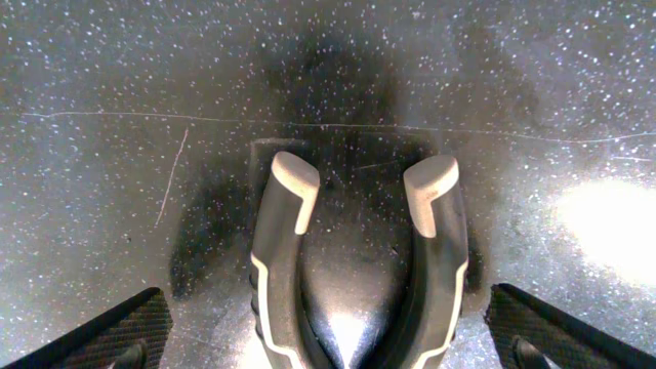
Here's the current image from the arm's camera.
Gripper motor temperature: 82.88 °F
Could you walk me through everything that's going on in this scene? Two curved handles, black with pale pinkish trim, rise from the bottom edge over a dark, speckled surface. The surface is shiny, with thin scratches and a bright reflection on the right. Blurry dark gripper fingers show at the lower left and lower right.
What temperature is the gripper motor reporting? The gripper motor is reporting 82.88 °F.
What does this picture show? It shows a pair of curved black handles with pale trim on a glossy, scratched dark surface, with gripper fingers on either side.
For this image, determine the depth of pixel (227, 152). 8.8 cm.
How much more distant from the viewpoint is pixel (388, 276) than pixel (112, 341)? 2.3 cm.
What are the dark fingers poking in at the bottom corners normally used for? Gripping and picking up objects
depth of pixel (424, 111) 8.7 cm.
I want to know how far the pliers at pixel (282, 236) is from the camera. 7.9 cm.
